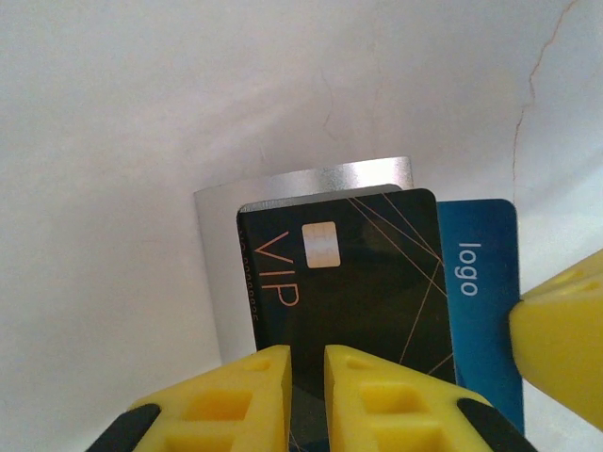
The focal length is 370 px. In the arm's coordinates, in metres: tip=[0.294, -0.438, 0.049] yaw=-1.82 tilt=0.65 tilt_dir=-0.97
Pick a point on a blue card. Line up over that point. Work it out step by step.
Blue card: pixel (478, 230)
Spot straight below the gripper: (308, 363)
Error right in the picture ≈ 0.032 m
Error up in the picture ≈ 0.033 m
Picture right, in the arm's axes = (cos(yaw), sin(yaw)) = (cos(-1.82), sin(-1.82)) = (-0.247, -0.969)
Picture up, in the arm's axes = (-sin(yaw), cos(yaw)) = (0.969, -0.247)
Move = error right × picture right + error up × picture up = 0.032 × (-0.247, -0.969) + 0.033 × (0.969, -0.247) = (0.024, -0.039) m
Goal = tip + move = (0.294, -0.438) + (0.024, -0.039) = (0.318, -0.477) m
Length of the move = √(0.024² + (-0.039)²) = 0.046 m
Lined up before the move (within 0.02 m)? 0.046 ≥ 0.02, so no
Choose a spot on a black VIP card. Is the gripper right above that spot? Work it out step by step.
Black VIP card: pixel (346, 272)
Spot straight below the gripper: (308, 363)
Error right in the picture ≈ 0.005 m
Error up in the picture ≈ 0.023 m
Picture right, in the arm's axes = (cos(yaw), sin(yaw)) = (cos(-1.82), sin(-1.82)) = (-0.247, -0.969)
Picture up, in the arm's axes = (-sin(yaw), cos(yaw)) = (0.969, -0.247)
Move = error right × picture right + error up × picture up = 0.005 × (-0.247, -0.969) + 0.023 × (0.969, -0.247) = (0.021, -0.011) m
Goal = tip + move = (0.294, -0.438) + (0.021, -0.011) = (0.315, -0.449) m
Length of the move = √(0.021² + (-0.011)²) = 0.024 m
Lined up (within 0.02 m)? 0.024 ≥ 0.02, so no
